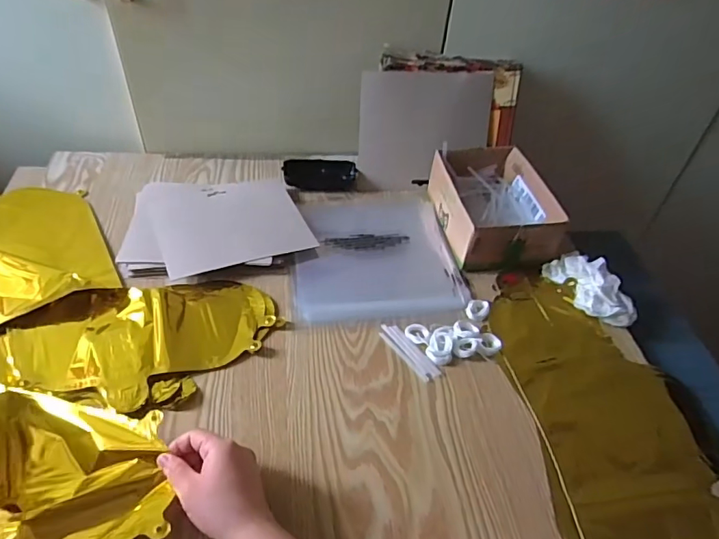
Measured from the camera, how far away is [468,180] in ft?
2.555

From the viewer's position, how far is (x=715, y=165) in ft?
3.099

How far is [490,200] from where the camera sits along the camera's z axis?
2.463 feet

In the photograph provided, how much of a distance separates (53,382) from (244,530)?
27.9 cm

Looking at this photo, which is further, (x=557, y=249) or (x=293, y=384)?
(x=557, y=249)

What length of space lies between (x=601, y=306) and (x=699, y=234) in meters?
0.590

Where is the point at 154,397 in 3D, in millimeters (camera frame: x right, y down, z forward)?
(-207, 130, 488)

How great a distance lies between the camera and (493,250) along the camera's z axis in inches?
25.57

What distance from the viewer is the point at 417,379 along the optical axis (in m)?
0.539

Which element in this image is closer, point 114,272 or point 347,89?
point 114,272

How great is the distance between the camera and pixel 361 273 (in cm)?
65.3

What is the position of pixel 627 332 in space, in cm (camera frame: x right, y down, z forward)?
(31.7, 7.8, 62.0)

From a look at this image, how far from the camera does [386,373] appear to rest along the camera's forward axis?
0.544 m

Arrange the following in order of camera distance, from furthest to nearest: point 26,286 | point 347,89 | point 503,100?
point 347,89 → point 503,100 → point 26,286

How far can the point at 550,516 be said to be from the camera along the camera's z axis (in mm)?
444

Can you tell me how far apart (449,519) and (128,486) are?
27.6cm

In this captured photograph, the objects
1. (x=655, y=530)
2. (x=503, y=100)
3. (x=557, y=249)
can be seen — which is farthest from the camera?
(x=503, y=100)

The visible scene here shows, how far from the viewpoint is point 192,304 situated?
58.2cm

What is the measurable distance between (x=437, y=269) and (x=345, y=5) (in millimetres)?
454

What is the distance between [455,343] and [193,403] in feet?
0.950

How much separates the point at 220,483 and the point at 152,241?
0.381 metres

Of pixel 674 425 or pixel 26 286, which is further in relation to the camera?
pixel 26 286

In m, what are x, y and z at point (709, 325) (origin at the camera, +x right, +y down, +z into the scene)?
(0.815, 0.139, 1.236)
